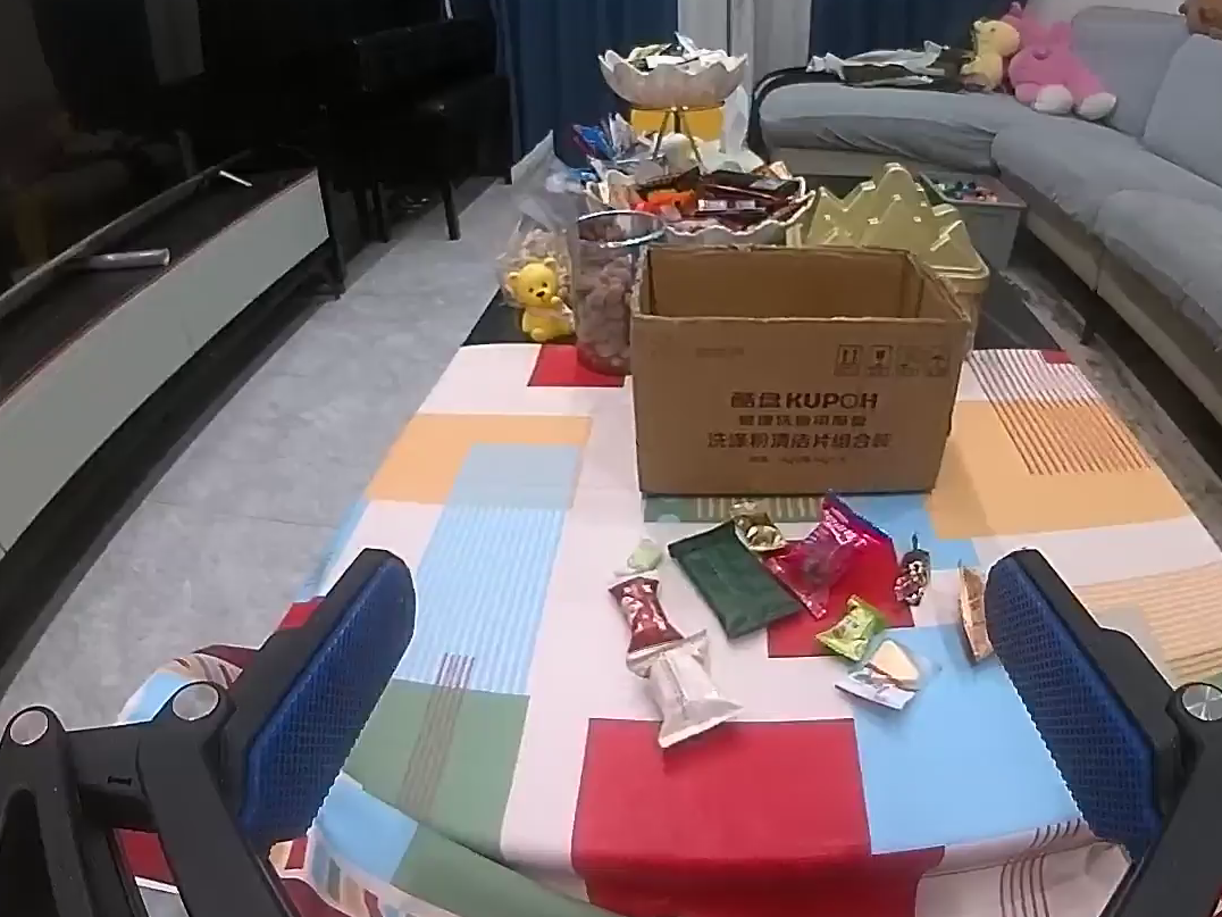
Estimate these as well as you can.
If the red-and-white bar were pushed toward the right edge of the photo, would it get horizontally farther from the pink packet @ x=826, y=550?
=> no
If a point cloud filter discards everything beyond a cutoff distance, which of the yellow bear or the red-and-white bar could survive while the other is cut?
=> the red-and-white bar
If a robot planned a grasp for the dark green packet @ x=733, y=584 assuming it was the size of the open cardboard box @ x=796, y=381, would it overestimate or underestimate the object's width?
=> overestimate
For a time-of-flight sensor at the lens, would the yellow bear or the dark green packet @ x=733, y=584 return its echo later? Answer the yellow bear or the dark green packet @ x=733, y=584.
=> the yellow bear
If the photo were rotated 180 degrees, would the dark green packet @ x=733, y=584 be to the right or left of the yellow bear?
=> left
If you packed items into a bag while scanning the picture left to right, would the yellow bear go in after the pink packet @ x=826, y=550?
=> no
